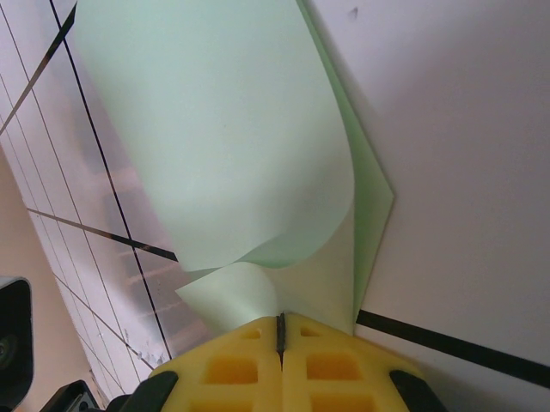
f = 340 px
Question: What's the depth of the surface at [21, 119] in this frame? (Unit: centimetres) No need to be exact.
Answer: ~29 cm

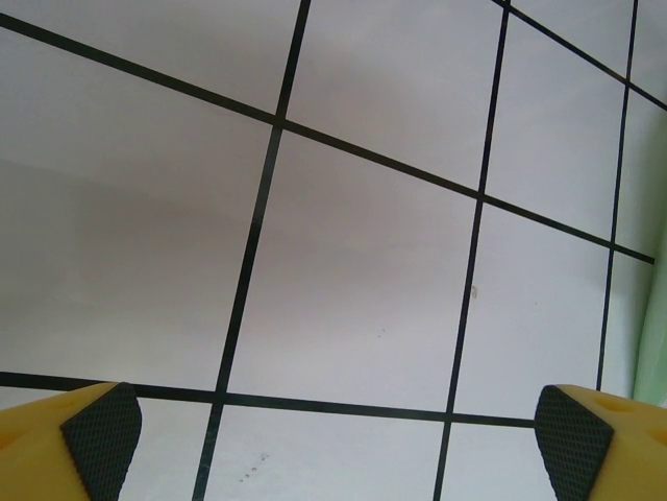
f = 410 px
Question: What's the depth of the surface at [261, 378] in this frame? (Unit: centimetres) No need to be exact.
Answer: ~15 cm

